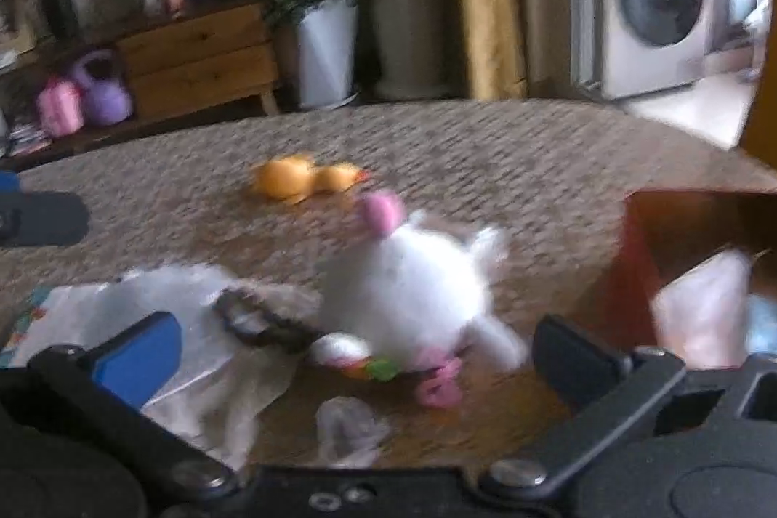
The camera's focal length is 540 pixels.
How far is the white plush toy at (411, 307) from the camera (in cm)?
32.8
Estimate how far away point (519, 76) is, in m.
1.727
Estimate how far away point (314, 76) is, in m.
1.863
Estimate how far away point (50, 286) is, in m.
0.467
